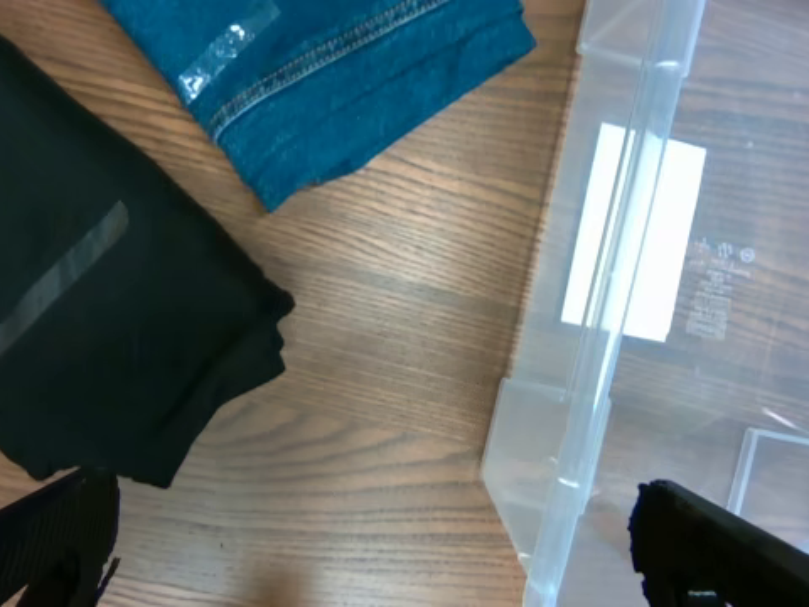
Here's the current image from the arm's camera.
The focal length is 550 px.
Along the gripper's own axes, the blue jeans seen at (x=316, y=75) are offset from the fingertips by 0.032 m to the left, 0.055 m up and 0.228 m forward.
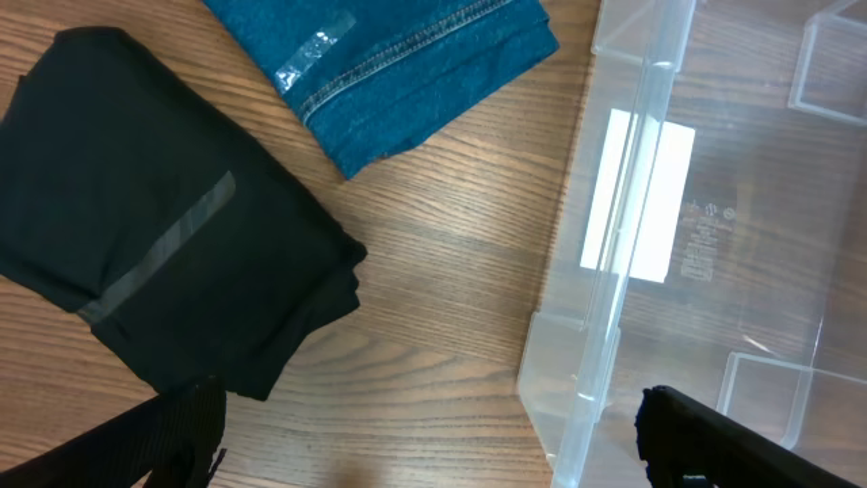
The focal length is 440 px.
Along the gripper's own axes, the blue jeans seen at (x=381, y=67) are offset from the fingertips by 0.034 m to the left, 0.051 m up and 0.230 m forward.
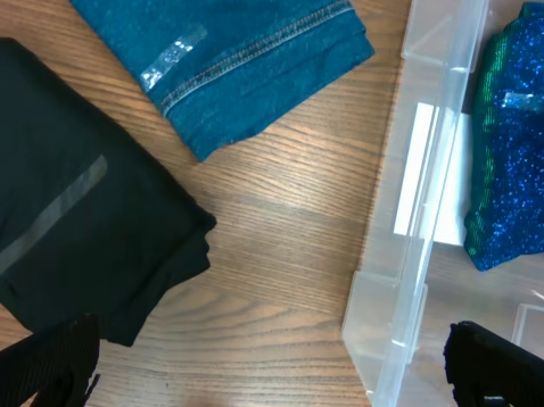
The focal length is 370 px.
Along the gripper's own axes, the blue jeans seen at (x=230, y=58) are offset from the fingertips by 0.035 m to the left, 0.047 m up and 0.236 m forward.
